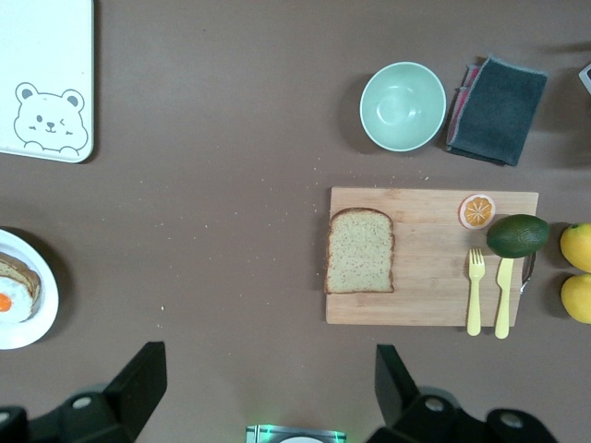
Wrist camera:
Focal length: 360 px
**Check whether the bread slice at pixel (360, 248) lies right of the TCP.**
Yep.

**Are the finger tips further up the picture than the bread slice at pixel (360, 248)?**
Nope.

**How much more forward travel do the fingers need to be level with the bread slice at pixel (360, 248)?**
~418 mm.

